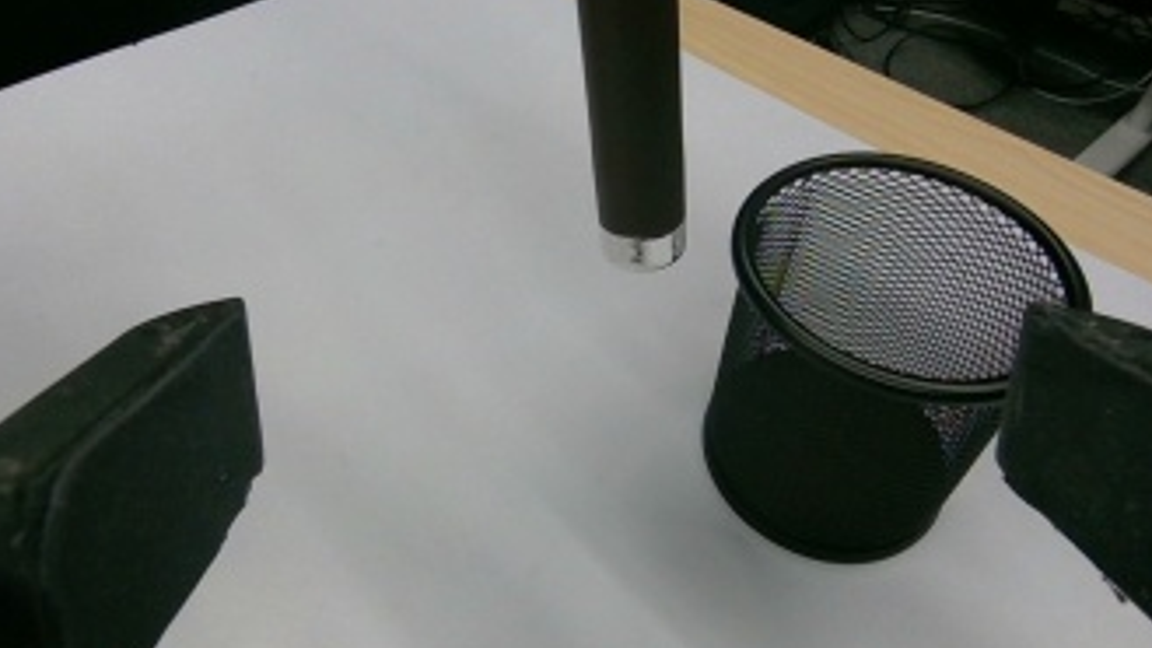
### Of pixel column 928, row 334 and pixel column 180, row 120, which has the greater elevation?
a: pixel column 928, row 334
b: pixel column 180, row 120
a

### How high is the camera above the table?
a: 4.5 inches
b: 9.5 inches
b

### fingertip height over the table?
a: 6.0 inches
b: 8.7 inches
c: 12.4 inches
a

